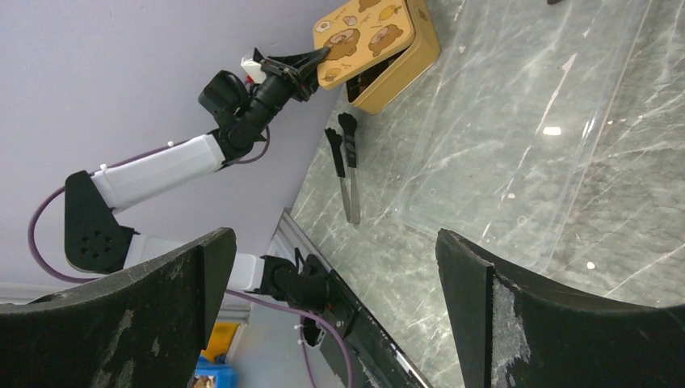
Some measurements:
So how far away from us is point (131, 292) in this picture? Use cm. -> 7.9 centimetres
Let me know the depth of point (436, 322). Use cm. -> 45.5 centimetres
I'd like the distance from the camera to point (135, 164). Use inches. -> 19.1 inches
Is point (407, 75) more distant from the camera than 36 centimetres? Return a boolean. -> true
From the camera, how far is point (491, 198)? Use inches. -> 17.2 inches
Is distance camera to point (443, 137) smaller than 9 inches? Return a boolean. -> false
